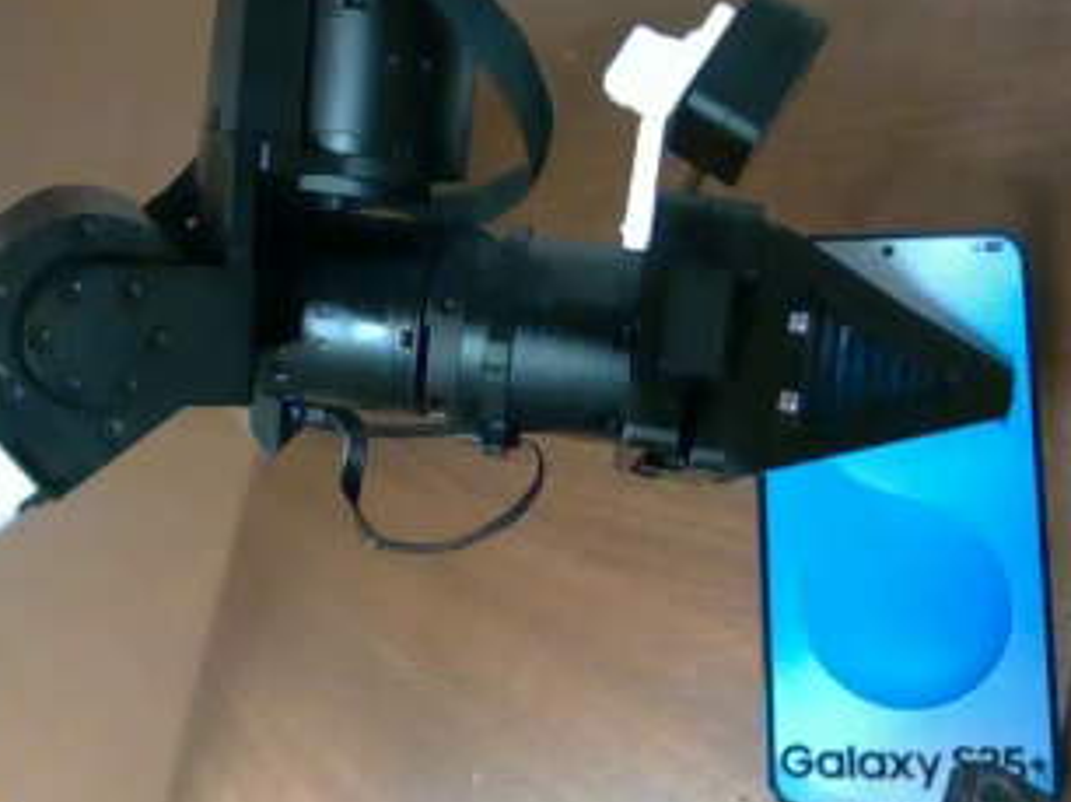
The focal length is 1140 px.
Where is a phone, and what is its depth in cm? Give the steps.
Location: (904, 523)
Edges: (760, 528), (1044, 518)
Size in the image = sqrt((1044 - 760)^2 + (528 - 518)^2) = 284 px
Actual size: about 7.3 cm
Distance from the camera = focal length * actual size / size in the image = 1140 * 7.3 / 284 = 29.3 cm
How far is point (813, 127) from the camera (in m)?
0.450
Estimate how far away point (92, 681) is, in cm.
93.6
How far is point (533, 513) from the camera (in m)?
0.564
